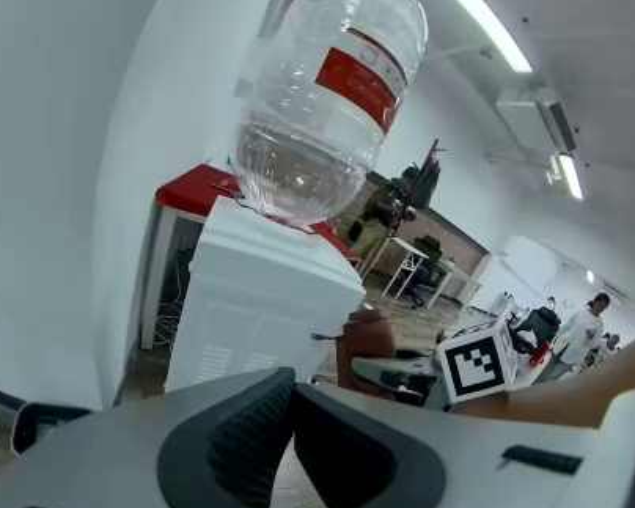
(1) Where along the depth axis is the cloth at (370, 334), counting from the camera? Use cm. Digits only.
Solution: 30.8
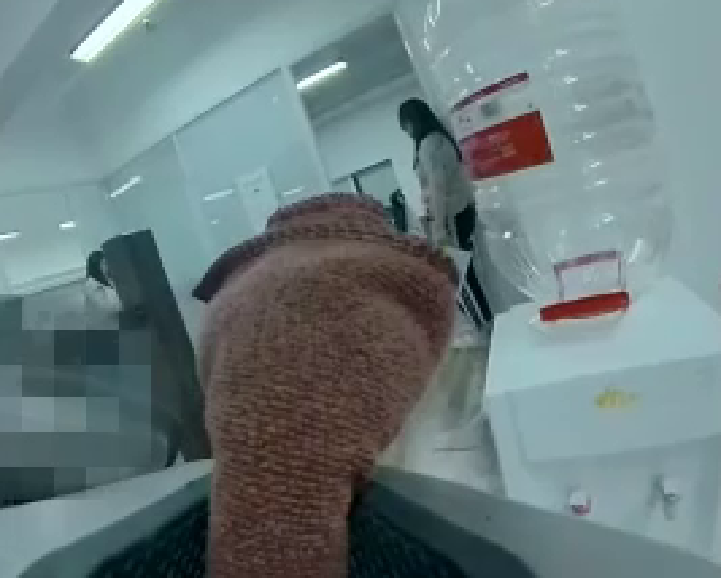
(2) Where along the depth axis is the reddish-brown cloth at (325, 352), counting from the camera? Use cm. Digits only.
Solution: 7.5
